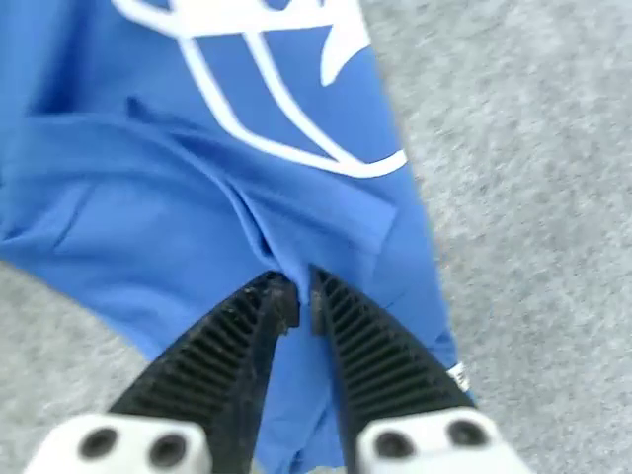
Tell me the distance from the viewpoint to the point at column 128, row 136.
about 15.0 centimeters
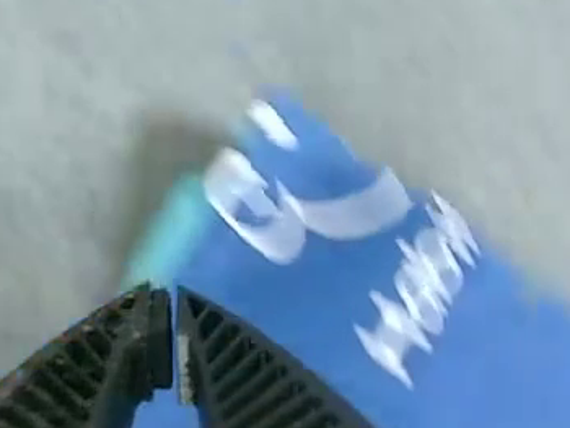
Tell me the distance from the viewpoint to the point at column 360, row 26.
about 36.7 centimeters
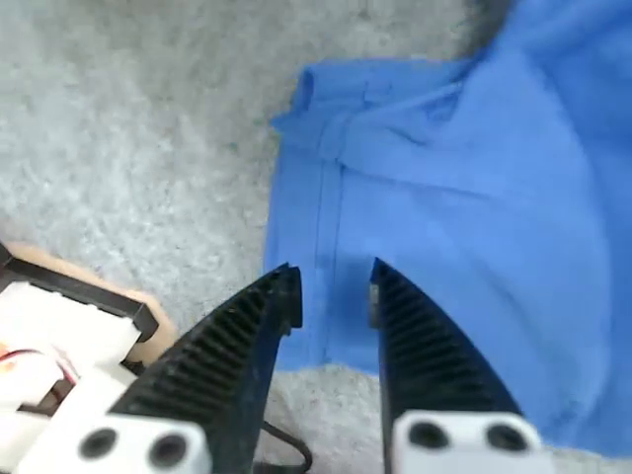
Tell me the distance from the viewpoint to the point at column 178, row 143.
about 13.1 centimeters
